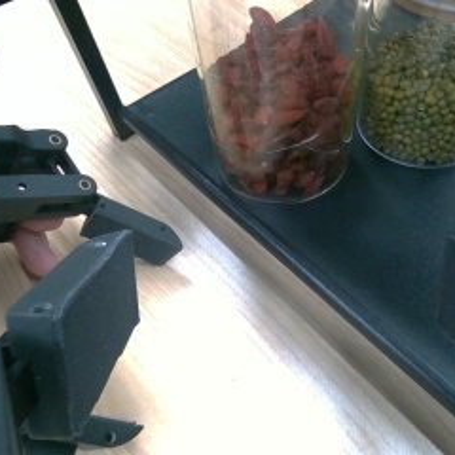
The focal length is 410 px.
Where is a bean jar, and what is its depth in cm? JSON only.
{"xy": [279, 48], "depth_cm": 13.2}
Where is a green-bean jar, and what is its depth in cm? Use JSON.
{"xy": [448, 46], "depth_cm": 15.0}
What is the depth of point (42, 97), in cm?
28.6
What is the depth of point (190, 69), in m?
0.287
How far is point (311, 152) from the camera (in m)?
0.167
